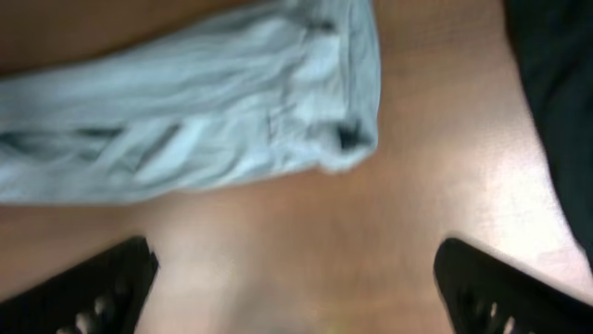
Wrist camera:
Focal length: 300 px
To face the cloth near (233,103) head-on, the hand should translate 2 in to the left and 0 in up.
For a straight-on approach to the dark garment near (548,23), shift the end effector 7 in to the right and 3 in up.
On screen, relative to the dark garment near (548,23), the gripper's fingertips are lower.
